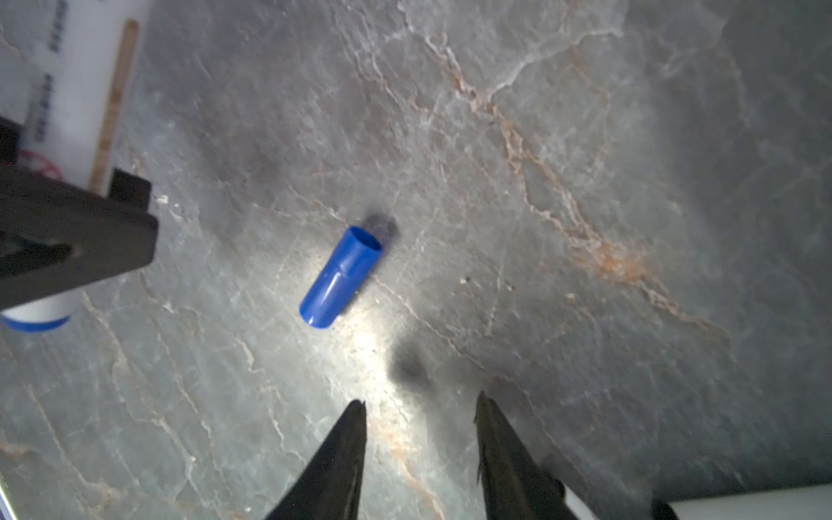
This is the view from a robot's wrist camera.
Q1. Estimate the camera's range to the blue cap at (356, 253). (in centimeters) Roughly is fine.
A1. 9 cm, roughly.

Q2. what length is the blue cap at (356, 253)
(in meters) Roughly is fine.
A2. Around 0.04 m, longest side.

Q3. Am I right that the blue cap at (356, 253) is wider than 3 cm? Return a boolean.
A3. false

